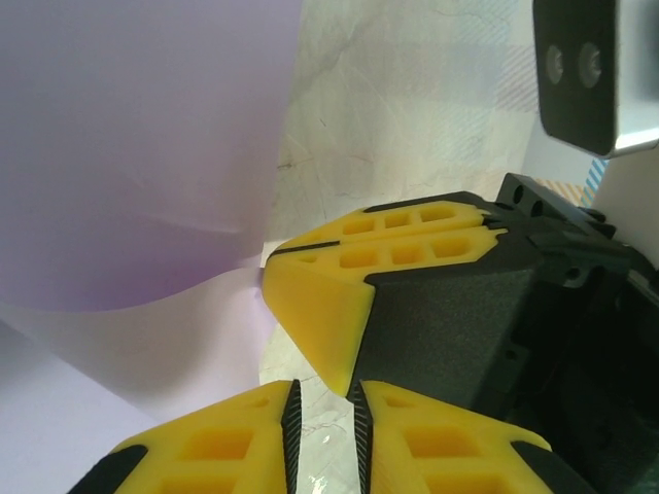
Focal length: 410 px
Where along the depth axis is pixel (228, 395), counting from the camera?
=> It's roughly 15.1cm from the lens.
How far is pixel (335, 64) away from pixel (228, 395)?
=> Just about 12.9cm.
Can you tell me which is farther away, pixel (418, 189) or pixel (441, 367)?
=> Pixel (418, 189) is deeper.
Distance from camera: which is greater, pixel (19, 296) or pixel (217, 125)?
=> Pixel (217, 125).
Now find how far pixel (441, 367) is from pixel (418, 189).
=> It comes to 16.8cm.
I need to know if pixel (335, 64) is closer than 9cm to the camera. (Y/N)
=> N
